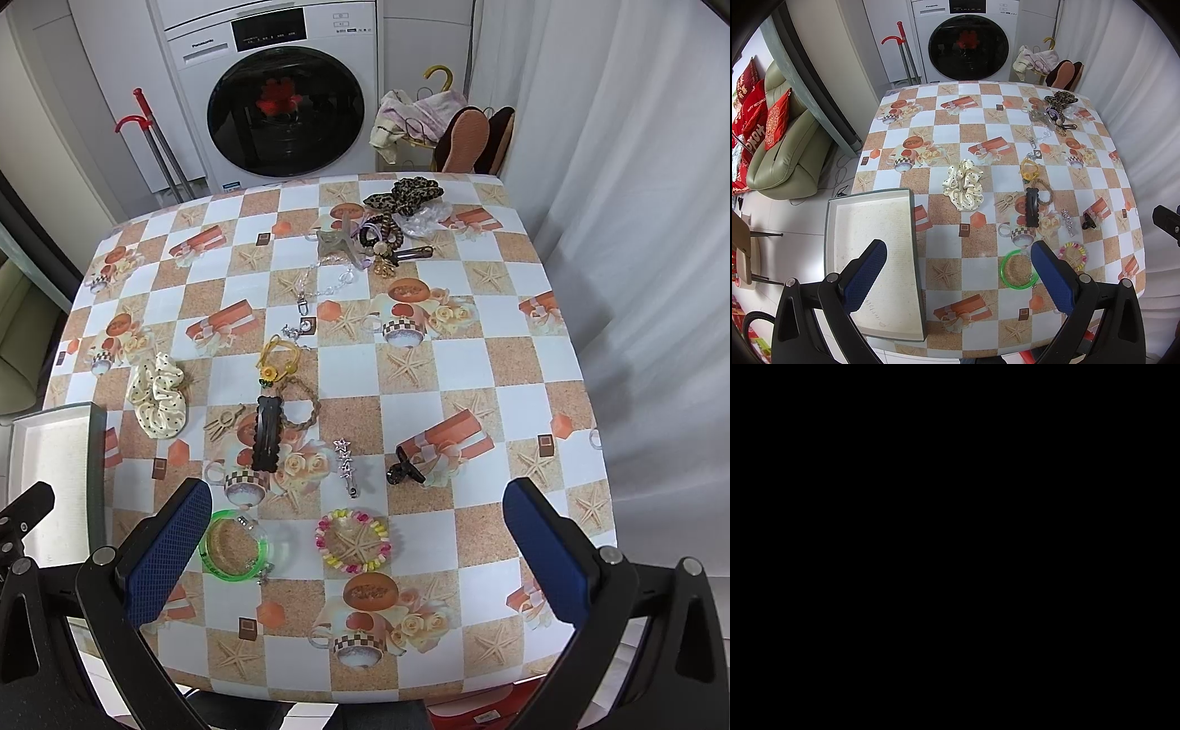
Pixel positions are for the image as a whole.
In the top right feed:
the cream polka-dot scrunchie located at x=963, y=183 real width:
7.4 centimetres
